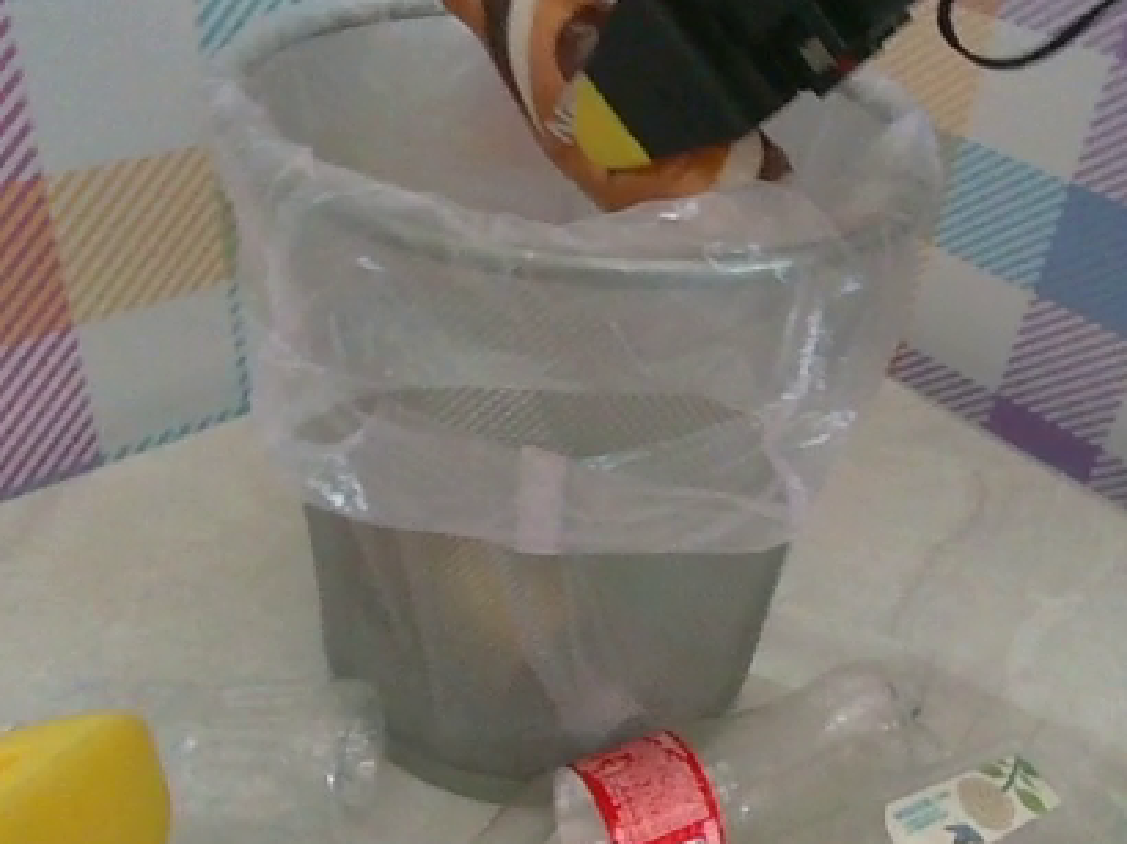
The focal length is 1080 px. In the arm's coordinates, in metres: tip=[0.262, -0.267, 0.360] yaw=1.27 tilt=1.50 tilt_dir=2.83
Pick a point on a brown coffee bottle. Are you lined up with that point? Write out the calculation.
Brown coffee bottle: pixel (542, 42)
Where the gripper would land if it went straight down: below the image
Offset right in the image ≈ -0.048 m
Offset up in the image ≈ 0.307 m
Image right, in the arm's axes = (cos(yaw), sin(yaw)) = (cos(1.27), sin(1.27)) = (0.296, 0.955)
Image up, in the arm's axes = (-sin(yaw), cos(yaw)) = (-0.955, 0.296)
Move = offset right × image right + offset up × image up = -0.048 × (0.296, 0.955) + 0.307 × (-0.955, 0.296) = (-0.307, 0.045) m
Goal = tip + move = (0.262, -0.267) + (-0.307, 0.045) = (-0.045, -0.222) m
Distance to move = √((-0.307)² + 0.045²) = 0.310 m
Lined up (within 0.02 m)? 0.310 ≥ 0.02, so no
